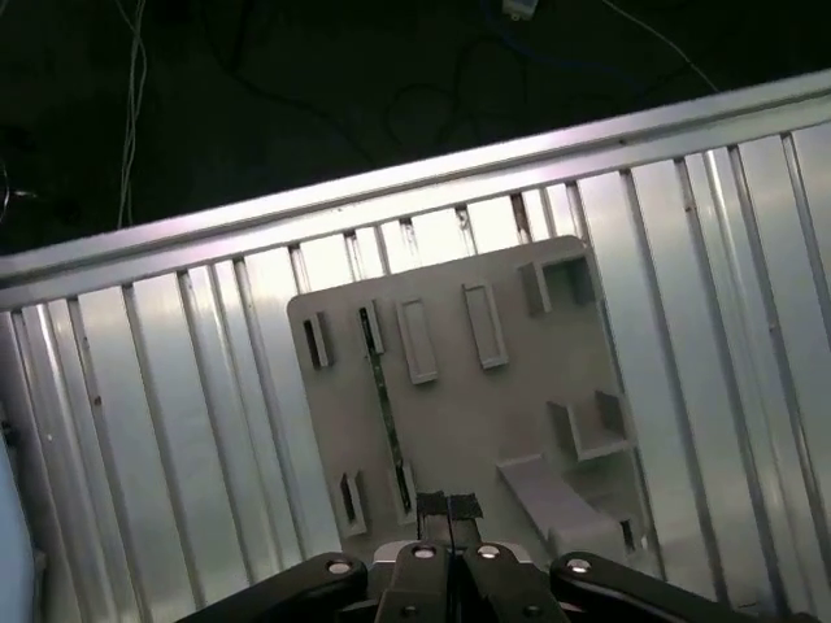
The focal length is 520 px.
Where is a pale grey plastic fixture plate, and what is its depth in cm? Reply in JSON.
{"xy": [509, 409], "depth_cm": 34.9}
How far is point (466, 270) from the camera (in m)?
0.349
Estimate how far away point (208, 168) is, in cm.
117.4
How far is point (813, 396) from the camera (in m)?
0.358
